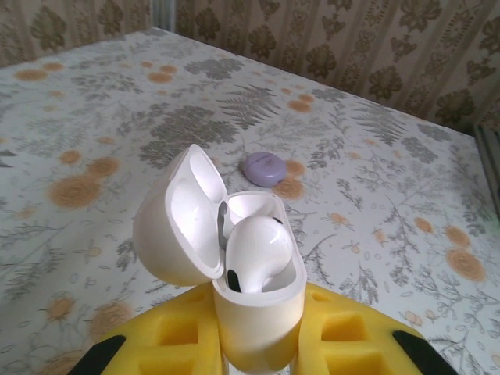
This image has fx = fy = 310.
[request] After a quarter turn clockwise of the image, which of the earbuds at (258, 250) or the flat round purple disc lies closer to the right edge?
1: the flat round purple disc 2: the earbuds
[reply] 1
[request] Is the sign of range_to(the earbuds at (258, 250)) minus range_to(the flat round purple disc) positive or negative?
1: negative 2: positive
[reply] 1
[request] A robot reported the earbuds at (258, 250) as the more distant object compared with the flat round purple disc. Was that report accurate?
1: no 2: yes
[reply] 1
